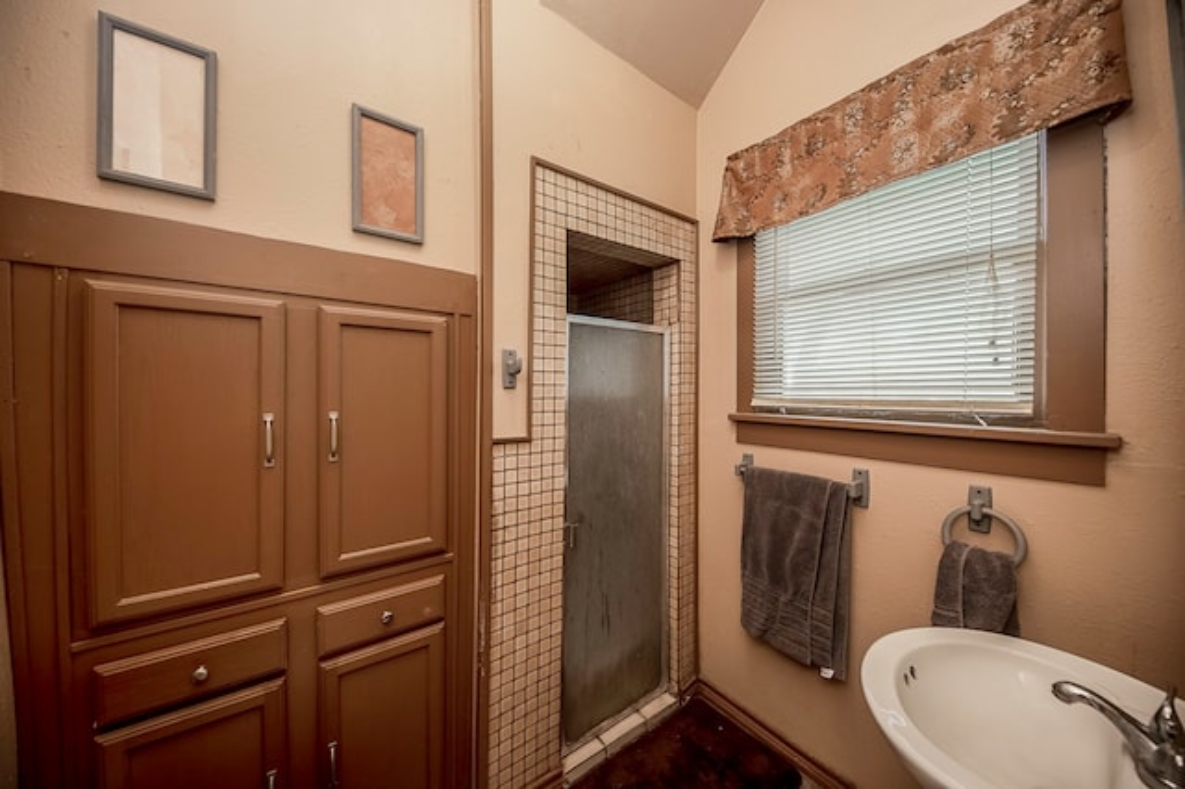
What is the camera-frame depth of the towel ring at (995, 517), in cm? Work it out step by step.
Opposite edges: (941, 522), (1028, 545)
Real size parallel to the image plane ≈ 23.6 cm
Apparent size = sqrt((1028 - 941)^2 + (545 - 522)^2) = 90 px
Focal length ≈ 430 px
Distance = focal length * real size / apparent size = 430 * 23.6 / 90 = 112.8 cm
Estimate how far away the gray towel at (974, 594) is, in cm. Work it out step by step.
Opposite edges: (970, 544), (970, 629)
Real size parallel to the image plane ≈ 22.5 cm
Apparent size = 629 - 544 = 85 px
Distance = focal length * real size / apparent size = 430 * 22.5 / 85 = 113.8 cm
